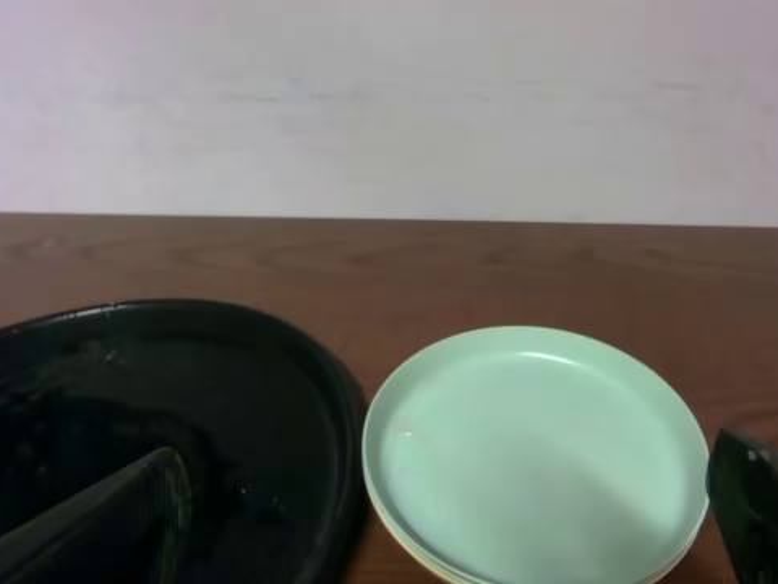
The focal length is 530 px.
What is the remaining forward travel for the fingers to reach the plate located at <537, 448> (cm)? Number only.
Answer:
17.0
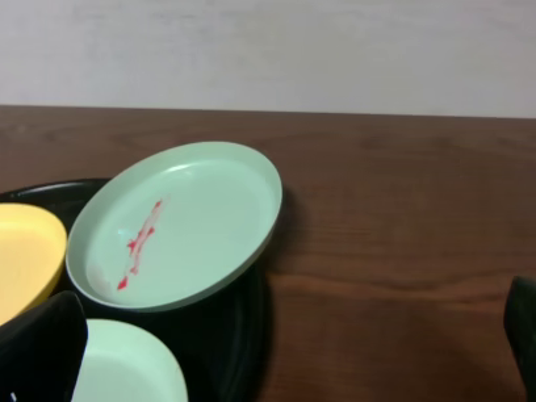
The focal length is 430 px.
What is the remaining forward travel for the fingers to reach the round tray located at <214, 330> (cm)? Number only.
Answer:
14.7
